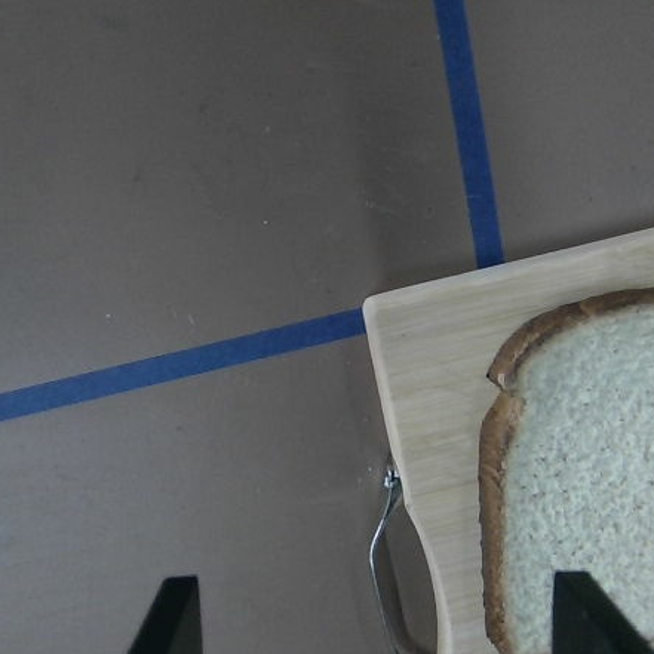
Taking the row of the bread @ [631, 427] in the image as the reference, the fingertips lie below it.
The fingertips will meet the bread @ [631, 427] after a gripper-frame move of 9.4 centimetres right, 2.2 centimetres up and 8.1 centimetres forward.
